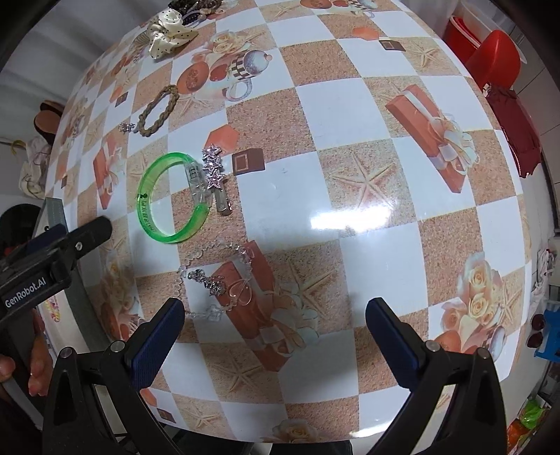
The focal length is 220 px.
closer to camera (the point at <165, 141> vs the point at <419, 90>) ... The point at <419, 90>
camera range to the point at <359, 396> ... 13.5 cm
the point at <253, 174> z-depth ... 15.8 cm
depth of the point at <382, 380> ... 13.2 cm
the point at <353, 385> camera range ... 13.7 cm
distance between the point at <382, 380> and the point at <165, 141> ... 29.2 cm
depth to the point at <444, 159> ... 12.5 cm
